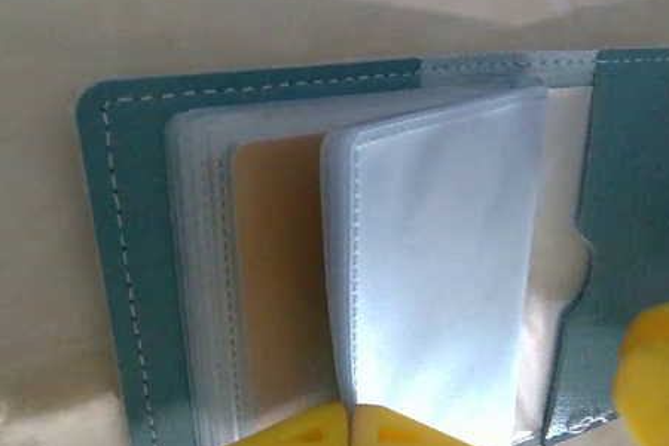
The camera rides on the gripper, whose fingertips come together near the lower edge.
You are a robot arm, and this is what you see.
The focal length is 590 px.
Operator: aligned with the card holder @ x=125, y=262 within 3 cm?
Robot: no
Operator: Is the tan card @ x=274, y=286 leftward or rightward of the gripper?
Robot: Left, judging by the image.
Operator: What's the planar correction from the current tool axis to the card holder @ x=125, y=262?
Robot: The gripper should go 35 mm left and 26 mm up.
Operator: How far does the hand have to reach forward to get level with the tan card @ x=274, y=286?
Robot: 9 mm in the pointing direction.
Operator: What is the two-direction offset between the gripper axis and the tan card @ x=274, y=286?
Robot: To line the gripper up with the tan card @ x=274, y=286 in its own frame, it should move 12 mm left and 23 mm up.
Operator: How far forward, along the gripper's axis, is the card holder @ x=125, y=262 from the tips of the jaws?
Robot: That'd be 10 mm.
